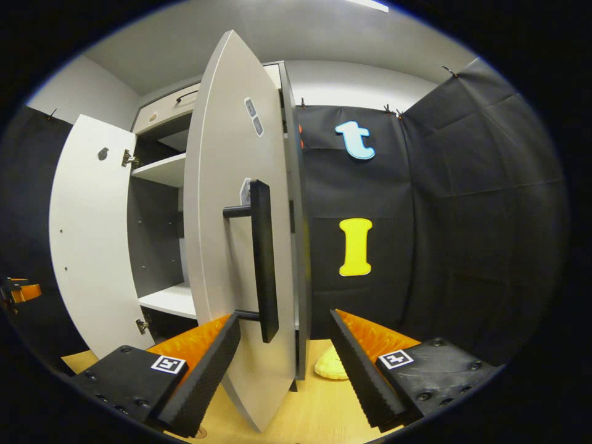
Question: Compute the depth of point 177,234 in camera coordinates.
Answer: 663 millimeters

Question: What distance separates point 370,272 from the camera?
Answer: 834 millimeters

Question: Please report the distance between the lens and point 373,226.
Answer: 869 millimeters

Question: How far does point 159,279 lie from the point of view of this shot?
Answer: 526 millimeters

Question: Estimate depth: point 378,248.
Answer: 850 millimeters

Question: Is the separation between point 328,300 and the camera under 2000 millimeters? (Y/N)
Answer: Y

Question: Please give distance of point 373,226 from point 328,300.
Answer: 434 millimeters

